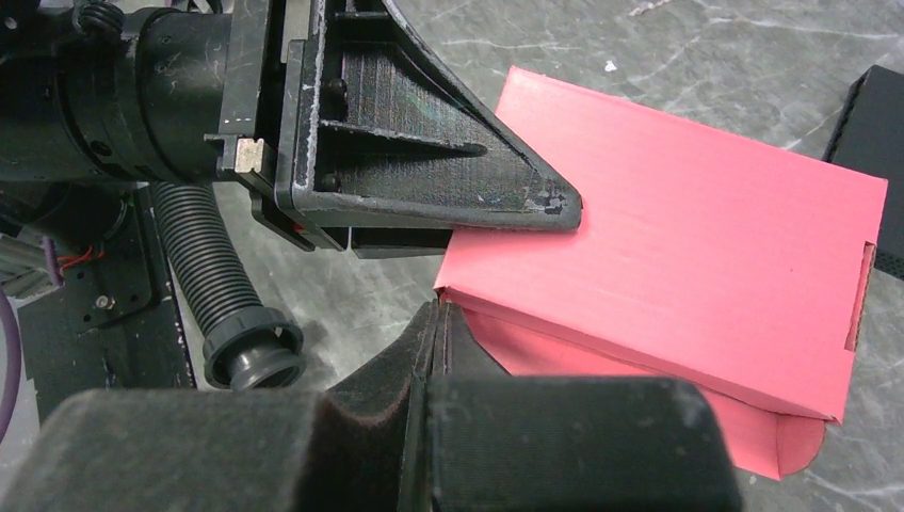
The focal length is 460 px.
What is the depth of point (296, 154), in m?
0.122
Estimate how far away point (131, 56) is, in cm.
13.6
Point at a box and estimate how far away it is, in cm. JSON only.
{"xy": [682, 244], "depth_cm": 14.3}
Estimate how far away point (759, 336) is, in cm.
13.8
